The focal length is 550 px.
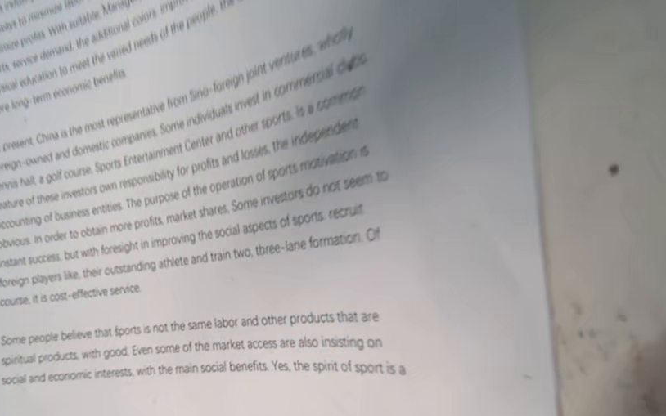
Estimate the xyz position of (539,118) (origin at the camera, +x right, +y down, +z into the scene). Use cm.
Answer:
(4.0, -1.5, 11.6)

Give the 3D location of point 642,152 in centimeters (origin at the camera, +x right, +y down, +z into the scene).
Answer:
(5.5, -0.8, 10.7)

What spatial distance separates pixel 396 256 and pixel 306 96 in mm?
45

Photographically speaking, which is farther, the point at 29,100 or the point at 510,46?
the point at 29,100

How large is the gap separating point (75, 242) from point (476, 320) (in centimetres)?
14.0

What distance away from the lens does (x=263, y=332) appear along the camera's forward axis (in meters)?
0.16

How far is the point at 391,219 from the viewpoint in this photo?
135mm

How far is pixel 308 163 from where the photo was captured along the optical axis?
147 mm

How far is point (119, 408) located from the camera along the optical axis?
0.582ft

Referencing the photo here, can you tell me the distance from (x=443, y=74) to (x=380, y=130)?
1.8cm

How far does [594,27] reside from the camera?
4.36 inches

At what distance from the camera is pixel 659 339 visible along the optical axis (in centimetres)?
10.5

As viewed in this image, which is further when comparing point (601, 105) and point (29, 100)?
point (29, 100)

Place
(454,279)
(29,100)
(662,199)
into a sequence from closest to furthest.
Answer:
(662,199) < (454,279) < (29,100)

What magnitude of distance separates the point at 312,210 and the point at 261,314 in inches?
1.33

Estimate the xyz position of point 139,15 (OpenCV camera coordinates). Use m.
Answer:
(-0.061, -0.054, 0.179)

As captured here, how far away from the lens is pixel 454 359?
0.13m

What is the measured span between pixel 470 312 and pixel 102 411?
13.1 centimetres

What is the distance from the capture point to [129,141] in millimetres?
182

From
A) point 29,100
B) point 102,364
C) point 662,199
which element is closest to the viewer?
point 662,199

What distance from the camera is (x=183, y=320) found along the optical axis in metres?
0.17

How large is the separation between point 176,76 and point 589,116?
0.376 ft
